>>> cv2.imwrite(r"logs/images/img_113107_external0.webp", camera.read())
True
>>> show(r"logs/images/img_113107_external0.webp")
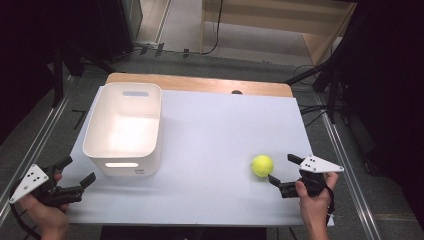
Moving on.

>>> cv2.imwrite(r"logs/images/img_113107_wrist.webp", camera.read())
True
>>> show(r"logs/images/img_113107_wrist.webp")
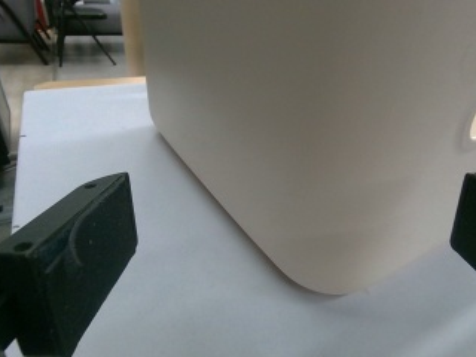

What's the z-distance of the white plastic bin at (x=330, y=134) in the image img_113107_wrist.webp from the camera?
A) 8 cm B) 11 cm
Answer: B
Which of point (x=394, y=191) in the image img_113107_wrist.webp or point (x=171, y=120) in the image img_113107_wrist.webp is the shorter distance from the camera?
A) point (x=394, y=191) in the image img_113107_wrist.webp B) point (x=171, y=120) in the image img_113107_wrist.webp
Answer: A
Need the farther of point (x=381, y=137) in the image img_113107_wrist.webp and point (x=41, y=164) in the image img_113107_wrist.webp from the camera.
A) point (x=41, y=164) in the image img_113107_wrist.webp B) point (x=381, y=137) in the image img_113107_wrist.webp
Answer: A
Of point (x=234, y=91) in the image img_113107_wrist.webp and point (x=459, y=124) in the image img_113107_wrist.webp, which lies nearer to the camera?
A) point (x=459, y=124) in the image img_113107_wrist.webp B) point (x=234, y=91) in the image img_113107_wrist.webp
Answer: A
